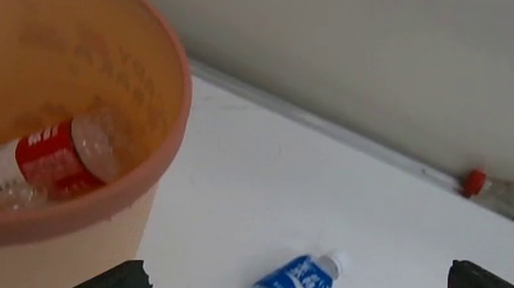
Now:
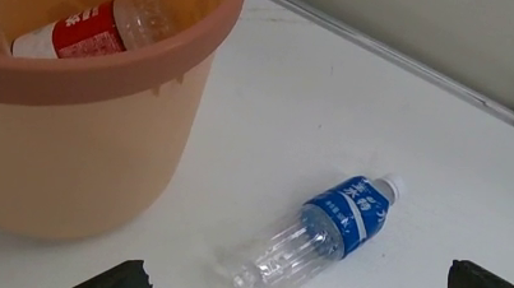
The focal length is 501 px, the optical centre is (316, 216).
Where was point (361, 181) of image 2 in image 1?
[306, 260]
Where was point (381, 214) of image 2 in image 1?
out of view
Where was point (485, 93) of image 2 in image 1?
[424, 162]
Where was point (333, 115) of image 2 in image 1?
[282, 194]
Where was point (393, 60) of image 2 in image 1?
[338, 137]
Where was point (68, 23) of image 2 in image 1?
[30, 142]
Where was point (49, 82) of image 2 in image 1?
[12, 230]
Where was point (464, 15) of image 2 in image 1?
[399, 96]
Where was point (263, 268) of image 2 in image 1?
out of view
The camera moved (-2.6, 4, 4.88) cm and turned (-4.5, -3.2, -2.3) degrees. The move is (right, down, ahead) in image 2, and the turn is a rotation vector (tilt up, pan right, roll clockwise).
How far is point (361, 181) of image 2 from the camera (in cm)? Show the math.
Match in image 1: (306, 260)
Lens distortion: small
Corrected for the turn = (306, 260) rotated by (4.5, 3.2, 2.3) degrees = (333, 221)
Shift in y = 221 - 181 = 40 px
Pixels from centre = 221 - 216 = 5 px
Depth = (focal length * move down - pixels from centre * move ahead) / shift = (501 * 4 - 5 * 4.88) / 40 = (2004 - 24.4) / 40 = 1979.6 / 40 = 49.5 cm
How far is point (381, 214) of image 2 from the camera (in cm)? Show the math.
Match in image 1: out of view, so can't triangulate
Depth by eye ≈ 49.2 cm
